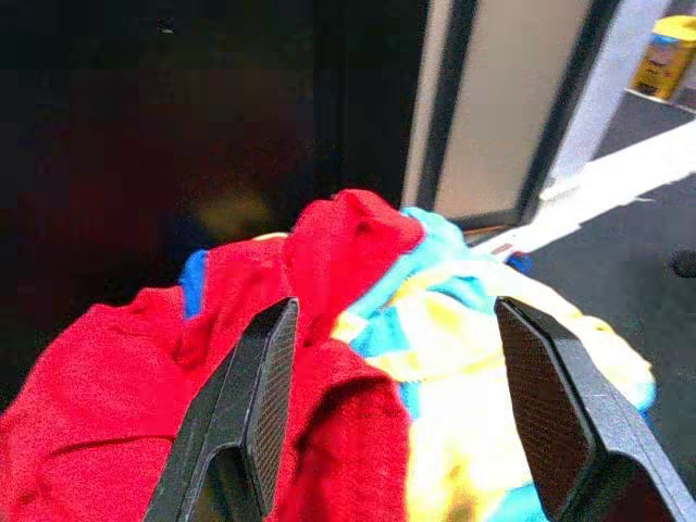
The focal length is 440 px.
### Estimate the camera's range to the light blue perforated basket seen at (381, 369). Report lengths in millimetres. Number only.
Can't see any light blue perforated basket

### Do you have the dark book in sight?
Nope

